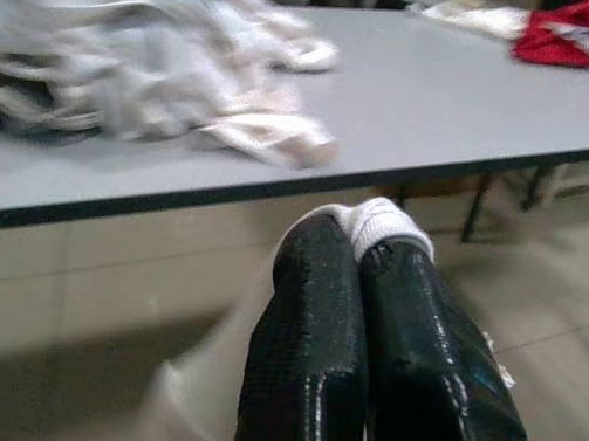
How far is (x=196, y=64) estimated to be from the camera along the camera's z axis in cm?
37.4

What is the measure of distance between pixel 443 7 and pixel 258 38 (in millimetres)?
685

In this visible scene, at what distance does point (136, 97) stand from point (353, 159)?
168mm

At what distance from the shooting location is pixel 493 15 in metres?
0.929

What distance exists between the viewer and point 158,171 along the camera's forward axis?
1.068 ft

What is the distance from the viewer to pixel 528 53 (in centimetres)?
74.4

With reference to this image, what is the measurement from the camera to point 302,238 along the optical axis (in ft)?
0.266

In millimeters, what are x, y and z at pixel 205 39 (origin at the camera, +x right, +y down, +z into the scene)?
(-72, -148, 386)

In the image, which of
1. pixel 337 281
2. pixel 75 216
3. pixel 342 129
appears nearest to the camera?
pixel 337 281

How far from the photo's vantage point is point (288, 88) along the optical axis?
49.4 centimetres

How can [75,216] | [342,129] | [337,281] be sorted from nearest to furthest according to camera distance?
1. [337,281]
2. [75,216]
3. [342,129]

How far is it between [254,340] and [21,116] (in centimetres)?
33.5

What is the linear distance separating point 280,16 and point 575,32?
1.688 ft

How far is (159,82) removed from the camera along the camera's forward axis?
35.6cm

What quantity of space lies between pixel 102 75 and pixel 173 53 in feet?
0.186

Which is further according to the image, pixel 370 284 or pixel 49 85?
pixel 49 85

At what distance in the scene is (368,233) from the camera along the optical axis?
0.273 feet

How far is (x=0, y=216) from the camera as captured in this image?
0.279 metres

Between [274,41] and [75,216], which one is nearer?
[75,216]

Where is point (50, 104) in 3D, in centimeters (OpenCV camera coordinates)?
(-17.0, -8.1, 33.6)

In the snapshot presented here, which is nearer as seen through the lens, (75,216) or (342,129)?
(75,216)

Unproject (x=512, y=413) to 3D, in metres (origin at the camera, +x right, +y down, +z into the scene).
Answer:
(0.028, 0.025, 0.060)
